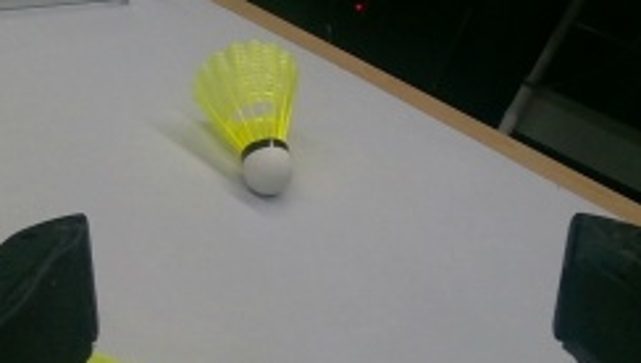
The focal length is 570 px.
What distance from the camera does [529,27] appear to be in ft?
5.424

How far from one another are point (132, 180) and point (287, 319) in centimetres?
10.9

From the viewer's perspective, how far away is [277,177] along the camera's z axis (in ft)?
0.971

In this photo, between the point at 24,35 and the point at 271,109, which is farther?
the point at 24,35

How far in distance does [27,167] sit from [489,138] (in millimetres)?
385

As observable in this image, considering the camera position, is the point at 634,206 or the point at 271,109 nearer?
the point at 271,109

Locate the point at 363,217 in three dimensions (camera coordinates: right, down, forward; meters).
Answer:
(0.023, 0.020, 0.321)

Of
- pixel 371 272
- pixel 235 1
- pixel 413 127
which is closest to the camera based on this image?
pixel 371 272

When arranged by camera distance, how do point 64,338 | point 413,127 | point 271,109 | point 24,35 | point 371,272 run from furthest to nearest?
1. point 413,127
2. point 24,35
3. point 271,109
4. point 371,272
5. point 64,338

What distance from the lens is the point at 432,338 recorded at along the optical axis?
0.846 ft

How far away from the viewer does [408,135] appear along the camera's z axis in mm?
431

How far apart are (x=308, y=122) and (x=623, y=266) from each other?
12.79 inches

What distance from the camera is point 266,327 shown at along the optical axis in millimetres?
230

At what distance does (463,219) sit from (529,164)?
0.164 metres

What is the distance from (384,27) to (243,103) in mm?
1789

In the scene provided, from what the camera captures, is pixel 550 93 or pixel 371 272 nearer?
pixel 371 272

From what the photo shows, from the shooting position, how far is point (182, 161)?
0.310 m

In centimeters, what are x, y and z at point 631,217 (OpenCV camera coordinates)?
(23.3, 2.7, 44.7)

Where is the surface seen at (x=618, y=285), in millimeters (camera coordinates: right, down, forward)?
(42, 15, 84)

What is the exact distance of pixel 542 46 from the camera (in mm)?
1635

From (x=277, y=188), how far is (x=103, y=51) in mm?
184

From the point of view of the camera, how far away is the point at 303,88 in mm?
446

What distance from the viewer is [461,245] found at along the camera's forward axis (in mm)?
329
